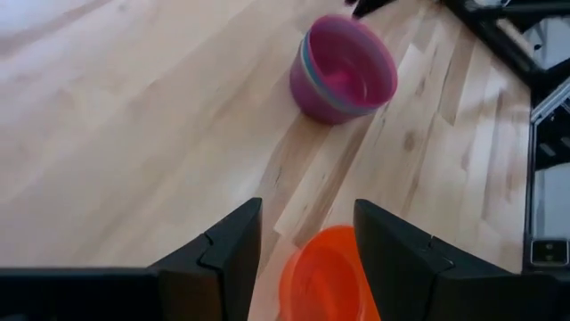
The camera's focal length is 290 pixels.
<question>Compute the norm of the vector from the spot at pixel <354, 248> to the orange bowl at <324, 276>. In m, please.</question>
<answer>0.044m</answer>
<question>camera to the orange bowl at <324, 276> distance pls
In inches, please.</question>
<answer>11.4in</answer>
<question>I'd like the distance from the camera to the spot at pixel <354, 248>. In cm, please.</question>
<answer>30.5cm</answer>
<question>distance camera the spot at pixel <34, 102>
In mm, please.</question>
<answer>233mm</answer>
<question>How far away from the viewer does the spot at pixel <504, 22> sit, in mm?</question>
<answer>644mm</answer>
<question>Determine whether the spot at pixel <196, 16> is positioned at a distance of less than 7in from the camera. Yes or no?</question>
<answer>no</answer>
